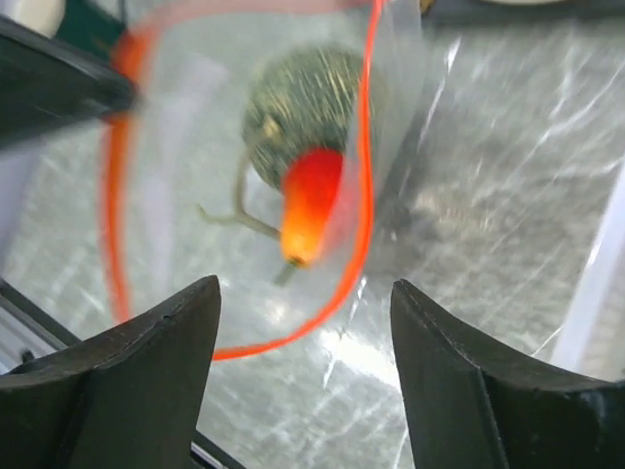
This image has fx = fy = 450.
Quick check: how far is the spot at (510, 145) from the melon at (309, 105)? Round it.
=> 17 cm
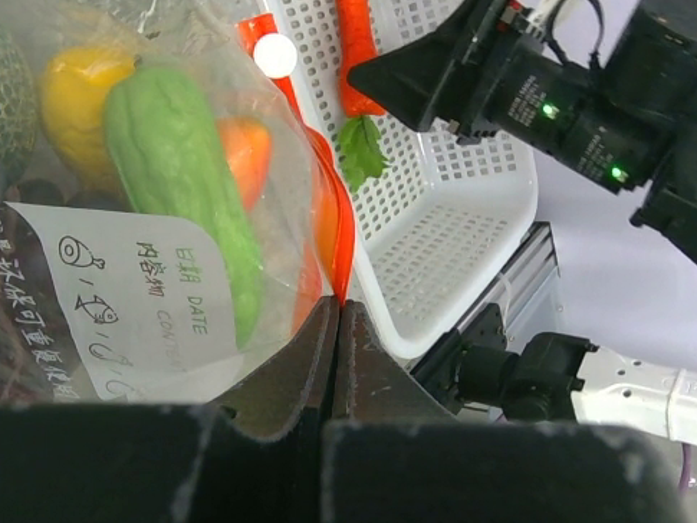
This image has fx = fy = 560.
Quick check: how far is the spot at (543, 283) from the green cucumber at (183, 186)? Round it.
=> 73 cm
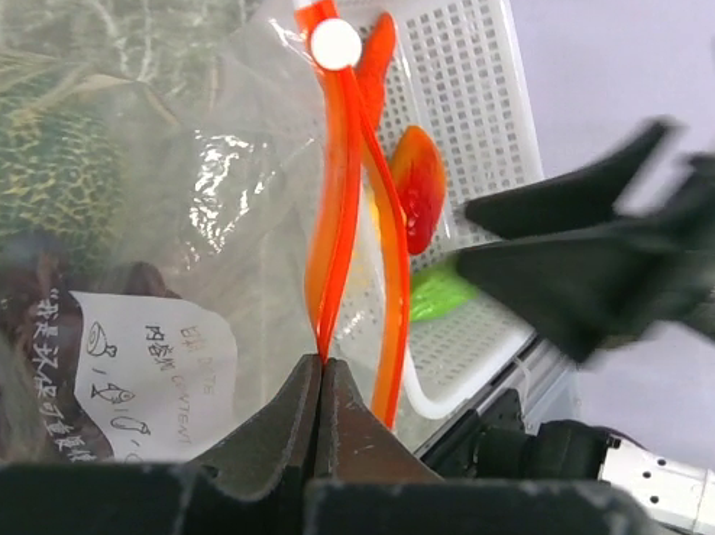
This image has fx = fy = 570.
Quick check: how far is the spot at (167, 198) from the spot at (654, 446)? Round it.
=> 79 cm
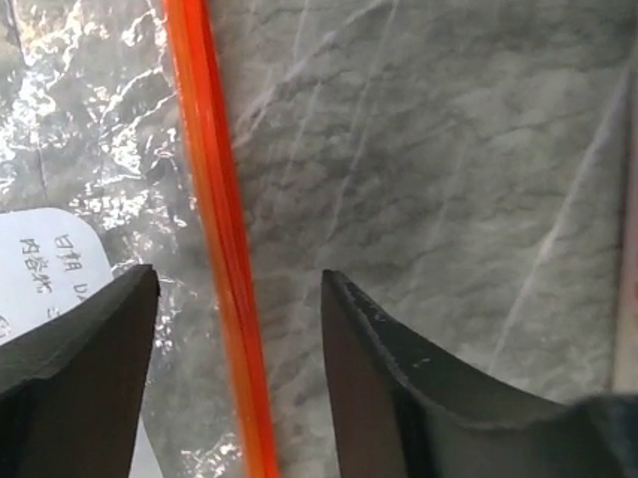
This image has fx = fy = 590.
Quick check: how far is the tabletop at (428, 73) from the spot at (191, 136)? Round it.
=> 7 cm
